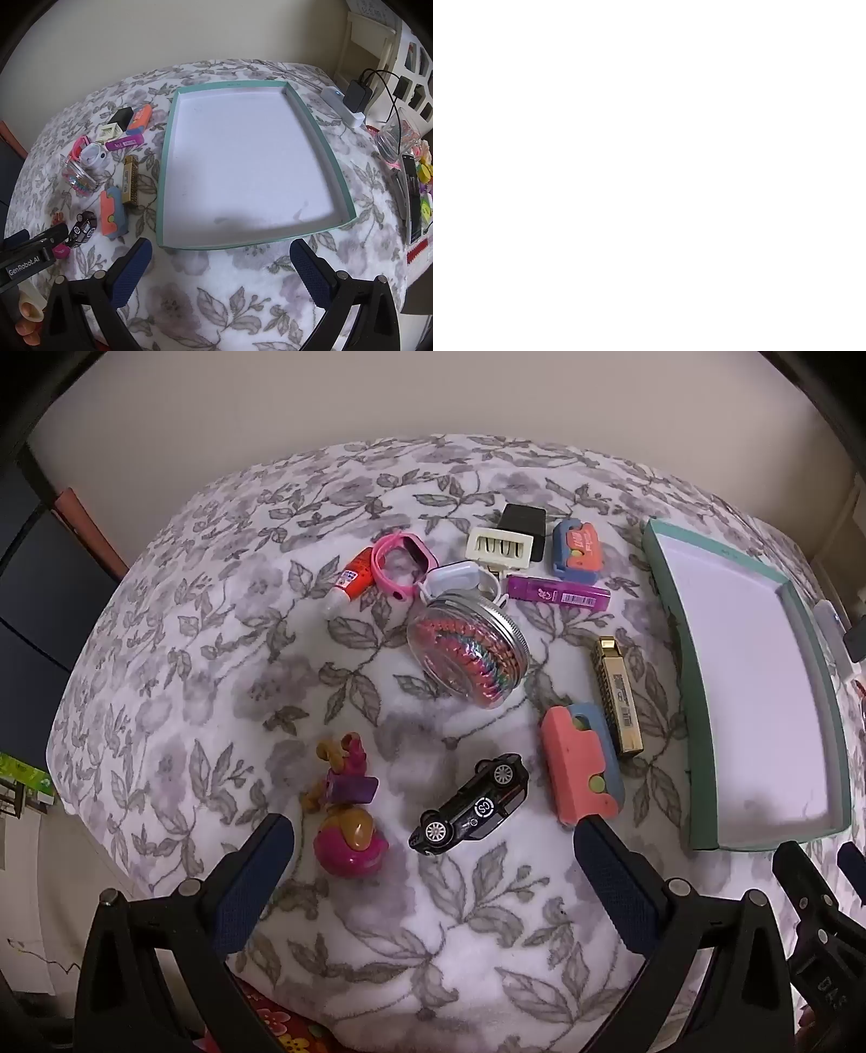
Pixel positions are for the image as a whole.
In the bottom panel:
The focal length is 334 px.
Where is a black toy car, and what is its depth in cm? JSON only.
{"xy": [471, 808], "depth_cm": 16.1}
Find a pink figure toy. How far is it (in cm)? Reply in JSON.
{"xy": [350, 821], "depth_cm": 16.2}
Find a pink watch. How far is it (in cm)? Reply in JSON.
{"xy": [403, 564], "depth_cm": 26.9}
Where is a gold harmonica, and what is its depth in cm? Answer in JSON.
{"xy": [620, 697], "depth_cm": 18.2}
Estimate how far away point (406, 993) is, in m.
0.150
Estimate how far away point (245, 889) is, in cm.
7.0
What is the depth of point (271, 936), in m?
0.171
